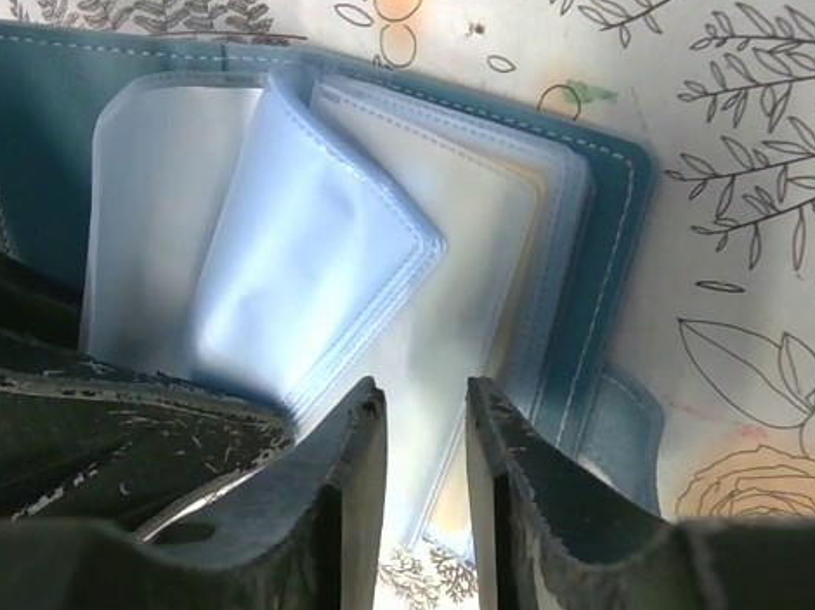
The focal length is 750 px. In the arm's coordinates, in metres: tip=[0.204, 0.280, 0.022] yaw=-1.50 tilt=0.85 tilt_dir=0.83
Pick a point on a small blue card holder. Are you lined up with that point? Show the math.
Small blue card holder: pixel (37, 73)
Going straight down, the gripper lands at: (462, 376)
Gap right in the image ≈ -0.088 m
Gap up in the image ≈ 0.062 m
Image right, in the arm's axes = (cos(yaw), sin(yaw)) = (cos(-1.50), sin(-1.50)) = (0.071, -0.997)
Image up, in the arm's axes = (-sin(yaw), cos(yaw)) = (0.997, 0.071)
Move = gap right × image right + gap up × image up = -0.088 × (0.071, -0.997) + 0.062 × (0.997, 0.071) = (0.056, 0.092) m
New position = tip + move = (0.204, 0.280) + (0.056, 0.092) = (0.260, 0.372) m
Length of the move = √(0.056² + 0.092²) = 0.108 m
Lined up (within 0.02 m)? 0.108 ≥ 0.02, so no
